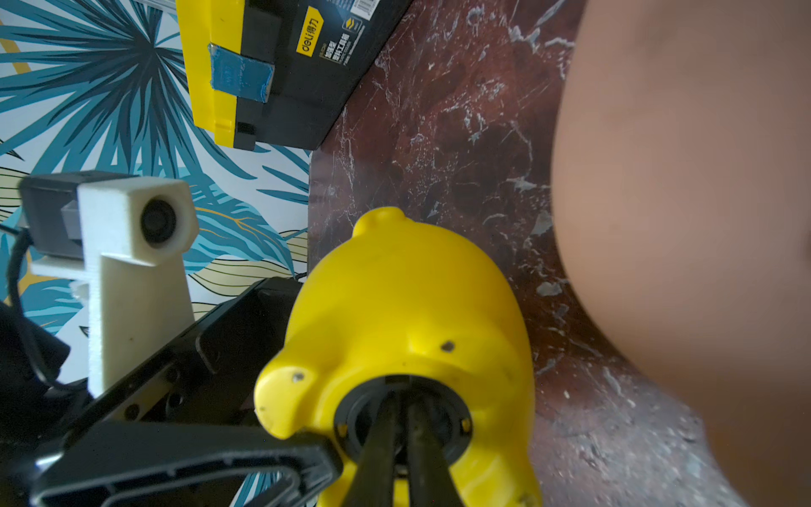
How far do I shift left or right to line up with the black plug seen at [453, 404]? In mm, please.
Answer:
15 mm right
